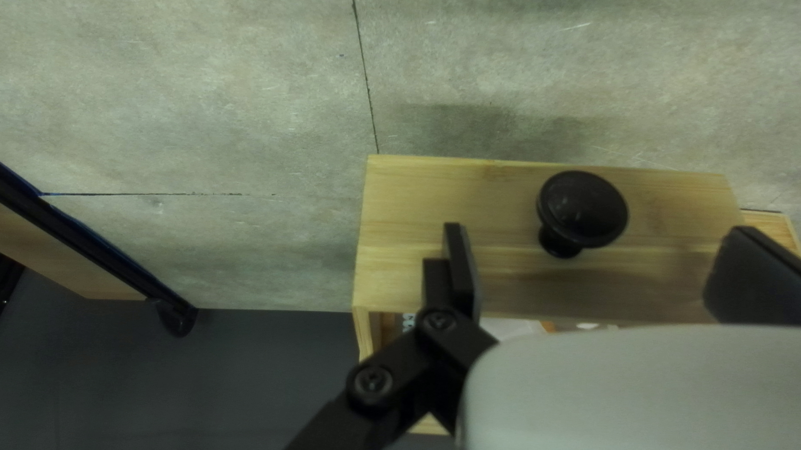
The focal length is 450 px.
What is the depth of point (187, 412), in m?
0.628
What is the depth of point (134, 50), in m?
0.253
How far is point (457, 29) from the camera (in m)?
0.231
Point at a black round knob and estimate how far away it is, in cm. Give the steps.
Location: (582, 211)
Edge pixels: (564, 172), (591, 247)
Span in the image = sqrt((591 - 564)^2 + (247 - 172)^2) = 80 px
Actual span ≈ 3.0 cm
Distance from the camera = focal length * actual span / span in the image = 450 * 3.0 / 80 = 16.9 cm
